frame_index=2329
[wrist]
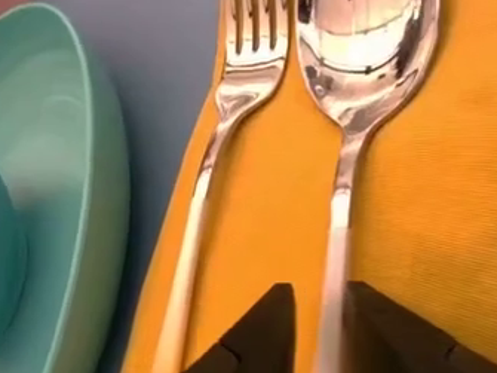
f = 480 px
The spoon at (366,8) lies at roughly 12.4cm from the camera.
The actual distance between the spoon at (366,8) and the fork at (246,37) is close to 4.5cm.
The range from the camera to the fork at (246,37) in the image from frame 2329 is 15.7cm.
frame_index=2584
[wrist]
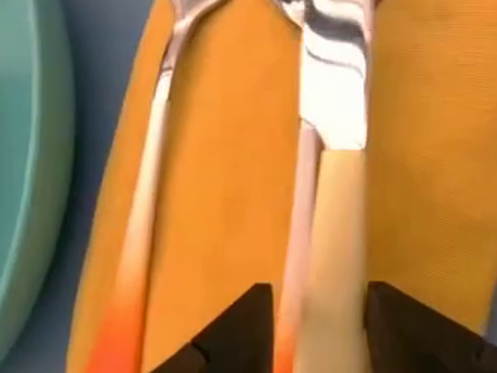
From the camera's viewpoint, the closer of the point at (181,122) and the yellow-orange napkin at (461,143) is the yellow-orange napkin at (461,143).
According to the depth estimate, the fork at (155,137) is 14.6cm from the camera.
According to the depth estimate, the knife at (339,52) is 12.1cm from the camera.
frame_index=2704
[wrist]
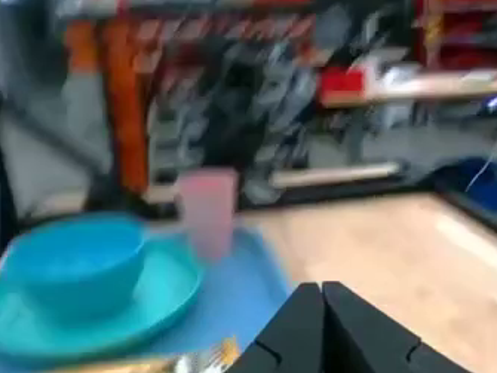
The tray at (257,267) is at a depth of 64.6cm.
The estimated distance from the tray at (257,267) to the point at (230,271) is 3.7cm.
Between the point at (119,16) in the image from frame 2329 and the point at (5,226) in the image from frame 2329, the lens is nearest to the point at (5,226) in the image from frame 2329.
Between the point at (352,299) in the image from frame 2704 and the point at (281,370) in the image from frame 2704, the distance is 3.4cm.
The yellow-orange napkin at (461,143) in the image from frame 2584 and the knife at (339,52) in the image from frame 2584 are 3.7cm apart.
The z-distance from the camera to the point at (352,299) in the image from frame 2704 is 9.2cm.
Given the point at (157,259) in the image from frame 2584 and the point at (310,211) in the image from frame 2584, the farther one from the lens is the point at (157,259) in the image from frame 2584.
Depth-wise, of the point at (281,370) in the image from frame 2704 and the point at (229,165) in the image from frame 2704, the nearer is the point at (281,370) in the image from frame 2704.
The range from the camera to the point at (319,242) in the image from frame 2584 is 11.0cm.
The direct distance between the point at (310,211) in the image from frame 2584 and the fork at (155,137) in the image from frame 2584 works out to 5.6cm.
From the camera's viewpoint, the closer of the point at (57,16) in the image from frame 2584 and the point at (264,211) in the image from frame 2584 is the point at (264,211) in the image from frame 2584.
